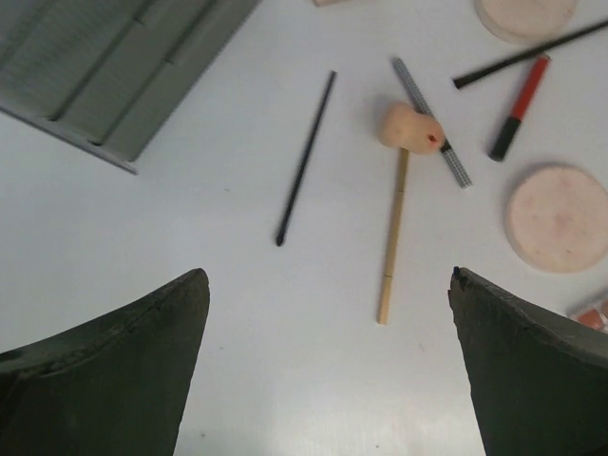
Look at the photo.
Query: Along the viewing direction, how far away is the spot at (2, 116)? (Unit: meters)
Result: 0.393 m
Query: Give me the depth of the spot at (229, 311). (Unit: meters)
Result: 0.353 m
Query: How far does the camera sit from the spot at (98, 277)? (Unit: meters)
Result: 0.367 m
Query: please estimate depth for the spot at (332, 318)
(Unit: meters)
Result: 0.344 m
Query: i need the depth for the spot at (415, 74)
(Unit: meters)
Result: 0.362 m
